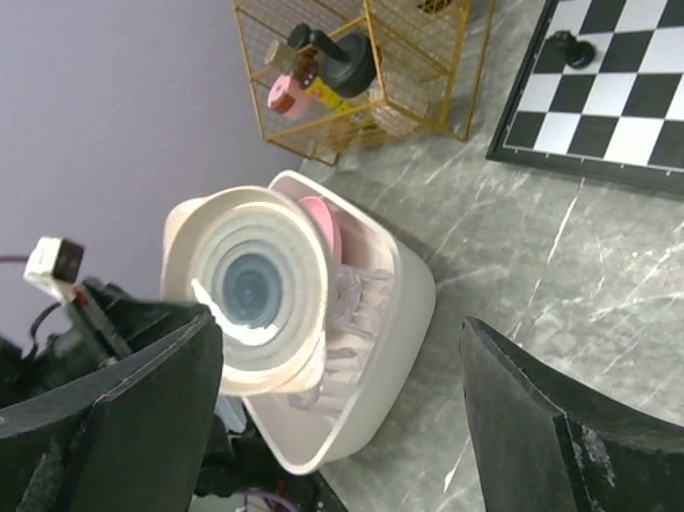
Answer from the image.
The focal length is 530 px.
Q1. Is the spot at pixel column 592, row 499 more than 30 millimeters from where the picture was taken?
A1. Yes.

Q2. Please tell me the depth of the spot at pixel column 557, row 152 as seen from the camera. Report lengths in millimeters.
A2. Approx. 449 millimeters.

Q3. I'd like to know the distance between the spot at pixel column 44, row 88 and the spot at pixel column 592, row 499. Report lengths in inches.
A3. Approx. 31.7 inches.

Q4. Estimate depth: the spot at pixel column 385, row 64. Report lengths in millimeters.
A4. Approx. 518 millimeters.

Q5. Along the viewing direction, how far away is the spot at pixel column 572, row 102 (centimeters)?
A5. Approx. 44.8 centimeters.

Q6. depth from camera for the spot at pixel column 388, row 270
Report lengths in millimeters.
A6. Approx. 617 millimeters.

